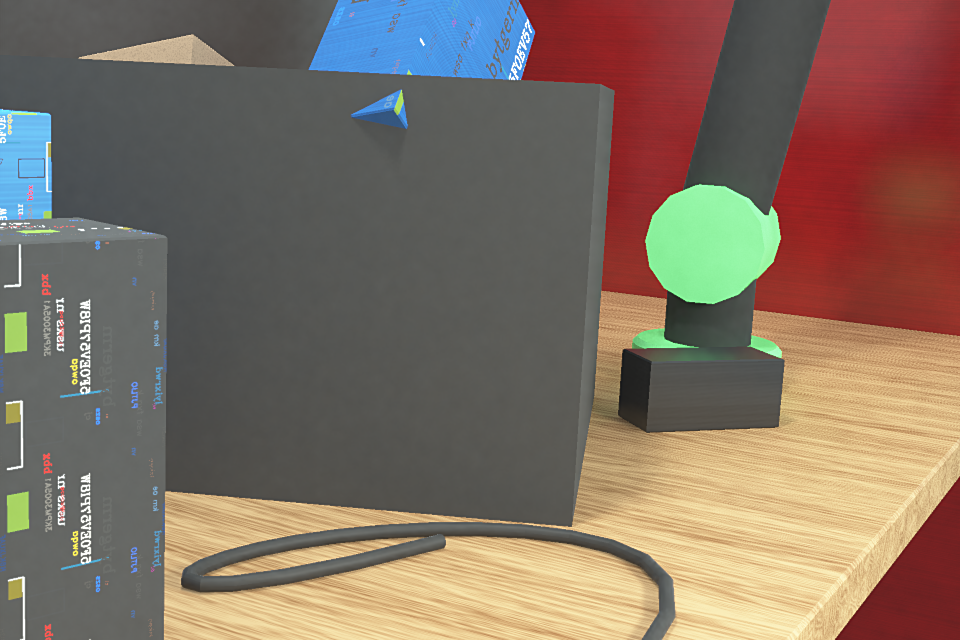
Out of the spot at 723,329 and the spot at 271,458, the one further from the camera is the spot at 723,329.
The camera sees the block at 700,388 at a depth of 85.1 centimeters.
The z-distance from the camera to the spot at 96,322 is 42.5 centimeters.
